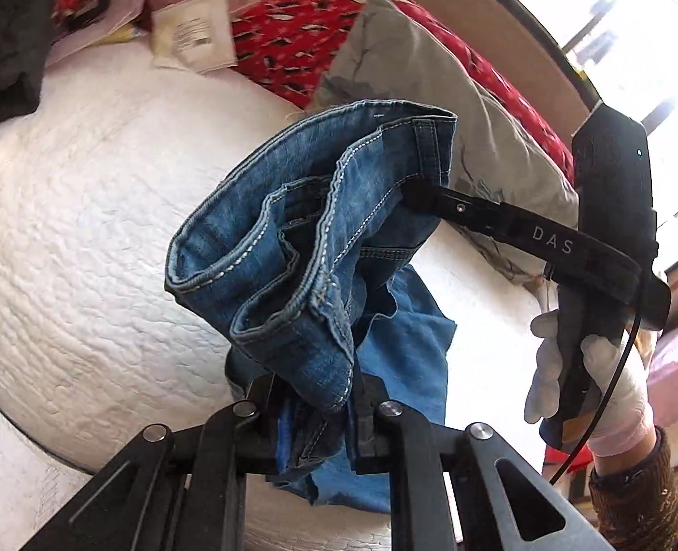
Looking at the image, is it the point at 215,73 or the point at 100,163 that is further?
the point at 215,73

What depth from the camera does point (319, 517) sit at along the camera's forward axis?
230 millimetres

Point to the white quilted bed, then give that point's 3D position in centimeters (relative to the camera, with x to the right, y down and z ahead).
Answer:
(65, 248), at (-25.0, -2.5, 18.7)

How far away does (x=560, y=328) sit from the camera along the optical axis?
5.14 inches

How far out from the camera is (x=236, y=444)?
2.48 inches

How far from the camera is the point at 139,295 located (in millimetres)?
216

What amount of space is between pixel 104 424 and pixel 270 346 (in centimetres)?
23.8

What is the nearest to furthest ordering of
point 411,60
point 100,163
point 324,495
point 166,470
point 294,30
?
point 166,470 → point 324,495 → point 100,163 → point 411,60 → point 294,30

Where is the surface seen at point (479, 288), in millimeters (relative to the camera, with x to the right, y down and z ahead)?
(278, 26, 541)

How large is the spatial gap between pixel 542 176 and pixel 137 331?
0.642 m

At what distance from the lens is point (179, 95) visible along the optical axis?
0.348m

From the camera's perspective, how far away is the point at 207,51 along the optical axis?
387 millimetres

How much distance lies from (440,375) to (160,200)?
0.365 m

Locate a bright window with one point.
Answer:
(645,30)

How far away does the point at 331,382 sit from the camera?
0.080 meters

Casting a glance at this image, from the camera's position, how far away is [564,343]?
0.128 m

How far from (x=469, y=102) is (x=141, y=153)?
0.467 m

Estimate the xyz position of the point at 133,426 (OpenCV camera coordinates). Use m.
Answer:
(-0.171, 0.129, 0.182)

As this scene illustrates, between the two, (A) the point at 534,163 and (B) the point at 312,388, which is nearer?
(B) the point at 312,388
